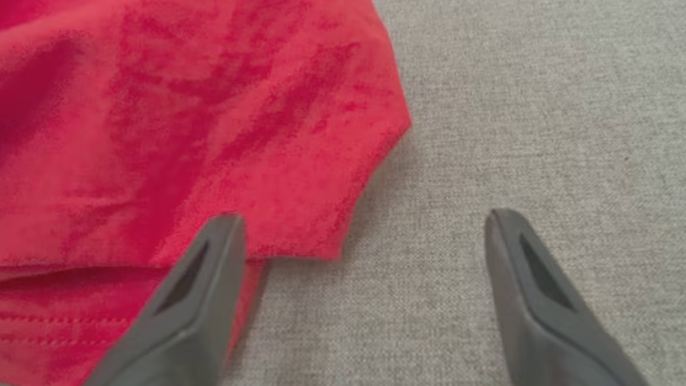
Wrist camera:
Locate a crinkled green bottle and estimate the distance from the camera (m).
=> no crinkled green bottle in this image
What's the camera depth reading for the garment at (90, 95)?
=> 0.143 meters
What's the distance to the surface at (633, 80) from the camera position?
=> 0.197 meters
